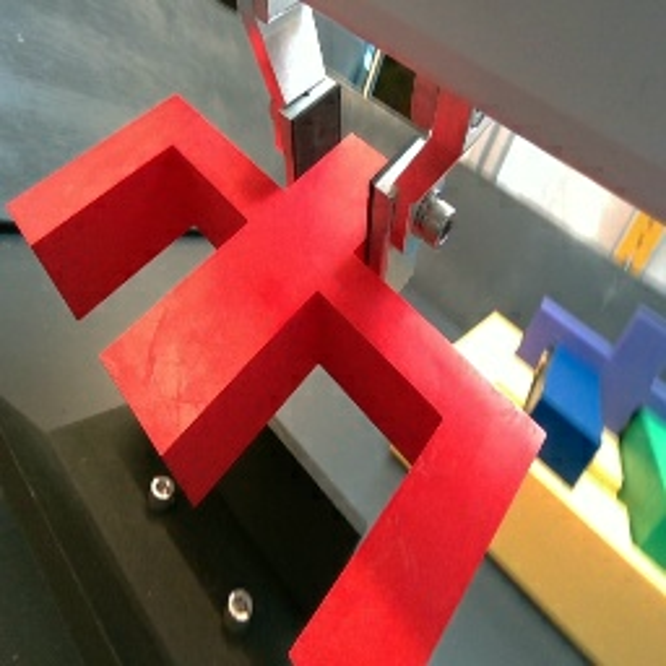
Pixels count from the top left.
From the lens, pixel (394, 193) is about 10.7 cm away.
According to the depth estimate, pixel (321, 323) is 11.9 cm from the camera.
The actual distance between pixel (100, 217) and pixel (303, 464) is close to 9.8 cm.
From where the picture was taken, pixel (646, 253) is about 48.1 cm away.
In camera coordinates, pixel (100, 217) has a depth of 13.4 cm.
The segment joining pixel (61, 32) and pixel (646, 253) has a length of 62.0 cm.
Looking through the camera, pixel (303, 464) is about 16.1 cm away.
